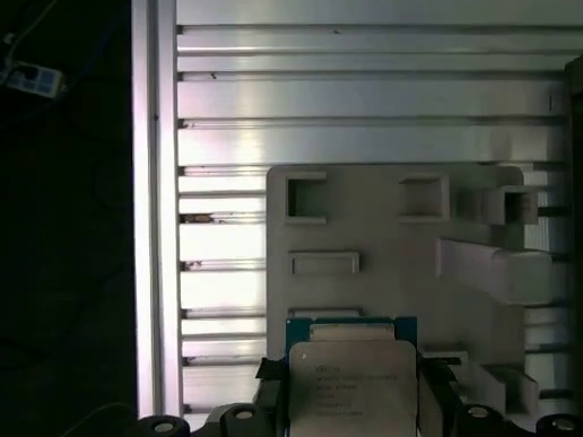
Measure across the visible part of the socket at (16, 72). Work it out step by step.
Actual size ~ 7.2 cm
Edge pixels: (12, 88), (19, 61)
Apparent size = sqrt((19 - 12)**2 + (88 - 61)**2) = 28 px
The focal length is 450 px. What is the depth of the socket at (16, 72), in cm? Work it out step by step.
Depth = focal length * actual size / apparent size = 450 * 7.2 / 28 = 115.7 cm
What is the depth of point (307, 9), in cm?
37.7
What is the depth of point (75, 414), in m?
1.161
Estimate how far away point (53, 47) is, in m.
1.160
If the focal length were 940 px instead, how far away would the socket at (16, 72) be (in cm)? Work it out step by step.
Depth = focal length * actual size / apparent size = 940 * 7.2 / 28 = 241.7 cm
